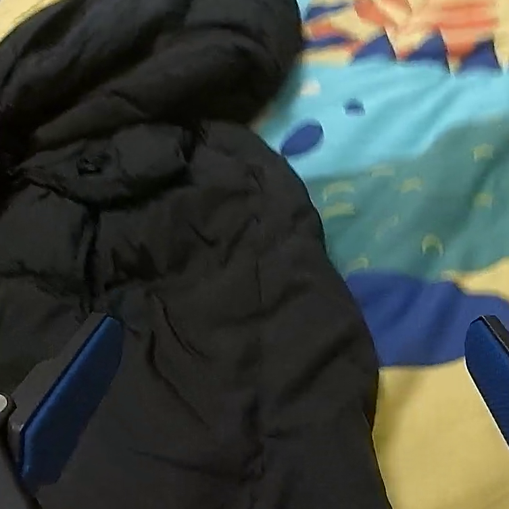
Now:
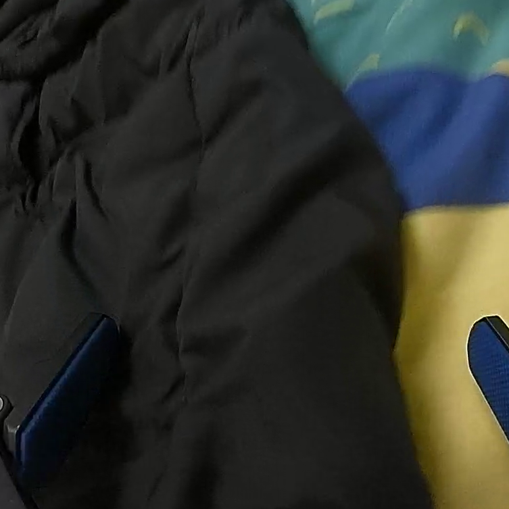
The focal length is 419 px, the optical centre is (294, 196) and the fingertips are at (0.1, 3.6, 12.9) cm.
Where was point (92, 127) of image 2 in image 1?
[160, 274]
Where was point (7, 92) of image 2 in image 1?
[64, 208]
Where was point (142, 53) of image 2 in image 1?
[204, 225]
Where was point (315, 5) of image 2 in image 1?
[325, 203]
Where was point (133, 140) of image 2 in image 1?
[213, 303]
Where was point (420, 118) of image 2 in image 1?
[390, 307]
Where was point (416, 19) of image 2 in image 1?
[398, 236]
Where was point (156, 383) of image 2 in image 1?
[237, 454]
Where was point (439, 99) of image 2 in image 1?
[404, 296]
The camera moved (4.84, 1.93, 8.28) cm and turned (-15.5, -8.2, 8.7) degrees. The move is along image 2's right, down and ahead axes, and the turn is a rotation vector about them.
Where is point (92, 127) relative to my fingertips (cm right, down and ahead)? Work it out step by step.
Match in image 1: (160, 274)
Lens distortion: too large to triangulate
Estimated depth ≈ 18.0 cm
Right of the camera ≈ -9.6 cm
Down from the camera ≈ -3.3 cm
Offset = (right, down, depth) - fingertips = (-9.6, -3.3, 18.0) - (0.1, 3.6, 12.9) = (-9.7, -6.9, 5.1) cm
Is that point where the fingertips would close? no
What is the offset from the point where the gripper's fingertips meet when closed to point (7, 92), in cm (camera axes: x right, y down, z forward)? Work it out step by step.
Match in image 1: (64, 208)
Lens distortion: too large to triangulate
Estimated depth ≈ 20.9 cm
Right of the camera ≈ -17.8 cm
Down from the camera ≈ -6.5 cm
Offset = (right, down, depth) - fingertips = (-17.8, -6.5, 20.9) - (0.1, 3.6, 12.9) = (-17.9, -10.1, 8.0) cm
Is that point where the fingertips would close? no
